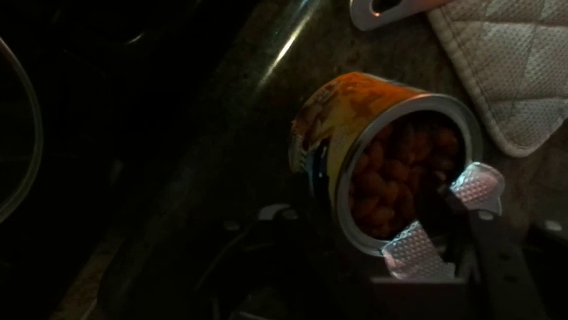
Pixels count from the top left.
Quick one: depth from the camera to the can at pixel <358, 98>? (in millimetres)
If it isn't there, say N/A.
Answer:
180 millimetres
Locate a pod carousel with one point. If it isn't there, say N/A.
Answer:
N/A
